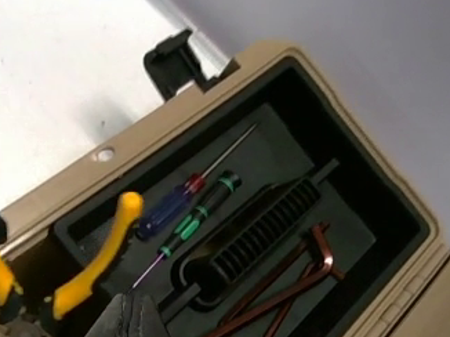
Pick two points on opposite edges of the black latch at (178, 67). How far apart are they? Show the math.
Actual size: about 4.8 cm
Edges: (152, 81), (198, 58)
Size in the image = sqrt((198 - 152)^2 + (81 - 58)^2) = 51 px
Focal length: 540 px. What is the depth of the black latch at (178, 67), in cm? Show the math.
Depth = focal length * actual size / size in the image = 540 * 4.8 / 51 = 50.8 cm
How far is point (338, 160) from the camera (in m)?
0.500
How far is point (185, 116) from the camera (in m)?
0.428
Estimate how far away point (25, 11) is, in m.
0.603
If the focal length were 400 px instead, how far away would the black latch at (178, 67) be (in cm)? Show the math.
Depth = focal length * actual size / size in the image = 400 * 4.8 / 51 = 37.6 cm
